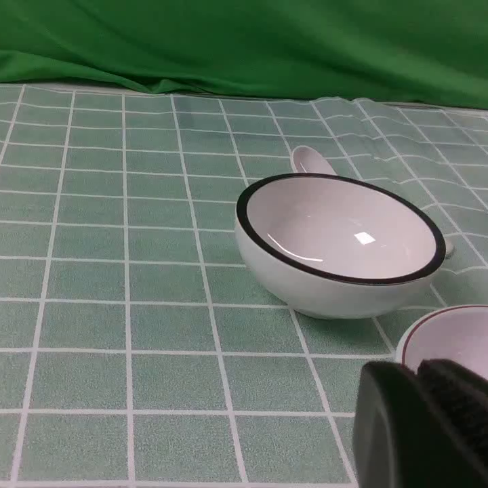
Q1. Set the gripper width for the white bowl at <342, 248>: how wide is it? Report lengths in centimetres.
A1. roughly 11.0 cm

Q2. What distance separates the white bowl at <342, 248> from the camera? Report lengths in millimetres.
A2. roughly 367 mm

